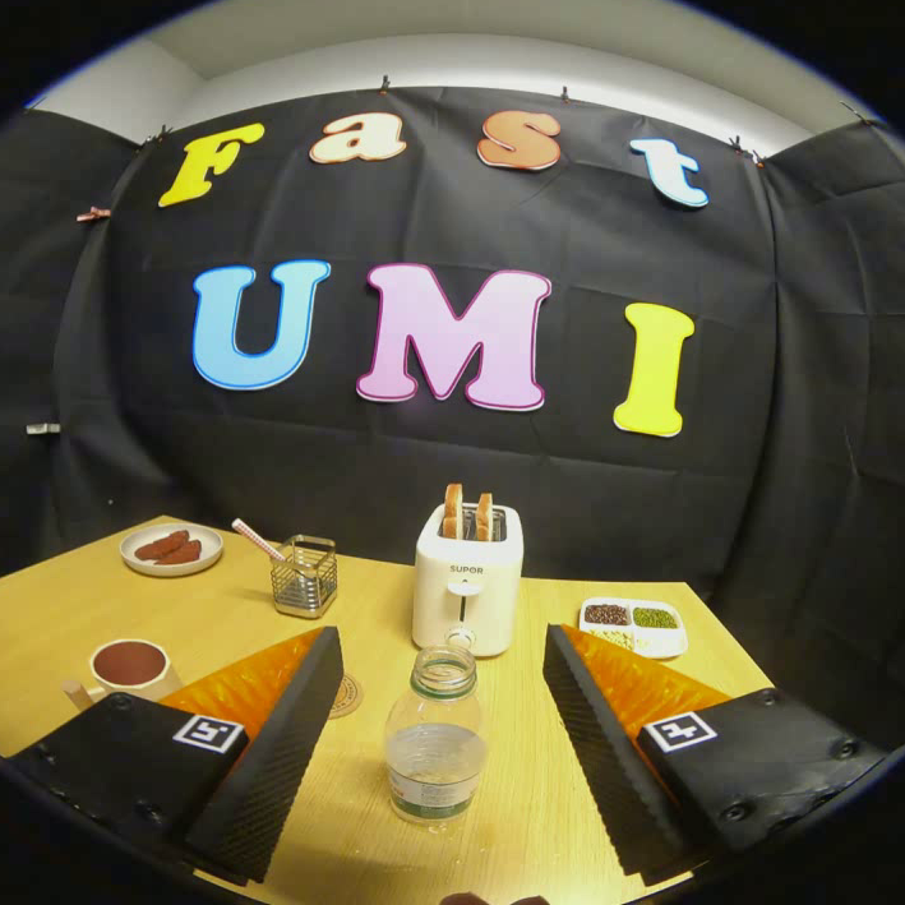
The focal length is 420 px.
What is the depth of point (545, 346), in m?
0.71
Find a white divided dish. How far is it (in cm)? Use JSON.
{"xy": [656, 641], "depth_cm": 42.9}
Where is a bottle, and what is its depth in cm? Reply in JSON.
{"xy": [434, 721], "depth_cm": 15.7}
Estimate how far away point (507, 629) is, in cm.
42.9
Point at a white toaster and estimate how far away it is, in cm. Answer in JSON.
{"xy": [469, 571], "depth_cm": 40.7}
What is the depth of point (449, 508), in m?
0.47
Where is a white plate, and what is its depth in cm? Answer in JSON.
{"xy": [151, 532], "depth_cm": 62.7}
